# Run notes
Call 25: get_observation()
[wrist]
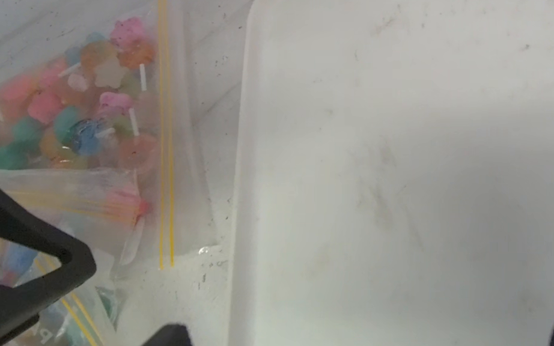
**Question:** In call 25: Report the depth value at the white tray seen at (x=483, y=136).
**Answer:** approx. 17.7 cm

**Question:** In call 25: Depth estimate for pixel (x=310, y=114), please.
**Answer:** approx. 22.7 cm

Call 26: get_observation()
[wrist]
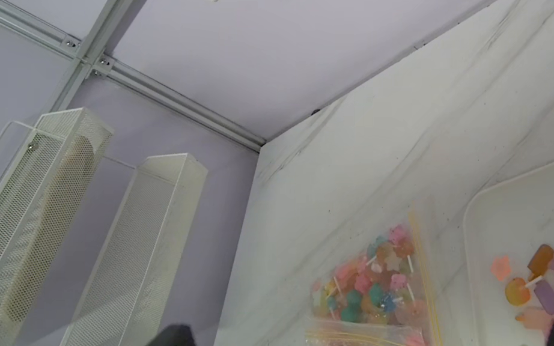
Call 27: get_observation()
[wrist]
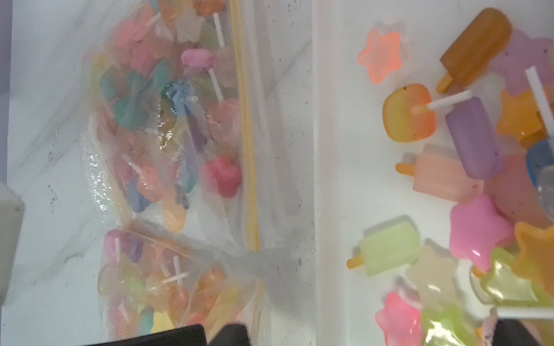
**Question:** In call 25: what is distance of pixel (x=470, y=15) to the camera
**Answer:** approx. 19.3 cm

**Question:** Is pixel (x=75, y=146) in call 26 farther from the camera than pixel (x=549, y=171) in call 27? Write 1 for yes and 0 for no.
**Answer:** 1

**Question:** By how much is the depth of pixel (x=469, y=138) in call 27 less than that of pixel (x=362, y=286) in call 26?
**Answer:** 38.2 cm

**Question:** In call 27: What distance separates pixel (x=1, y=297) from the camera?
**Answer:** approx. 12.8 cm

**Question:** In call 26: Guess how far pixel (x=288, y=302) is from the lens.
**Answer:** approx. 67.3 cm

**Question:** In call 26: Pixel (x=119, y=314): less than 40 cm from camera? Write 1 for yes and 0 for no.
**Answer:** 0

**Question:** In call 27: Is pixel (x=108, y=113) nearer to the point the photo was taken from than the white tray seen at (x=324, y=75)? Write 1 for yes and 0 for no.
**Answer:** 0

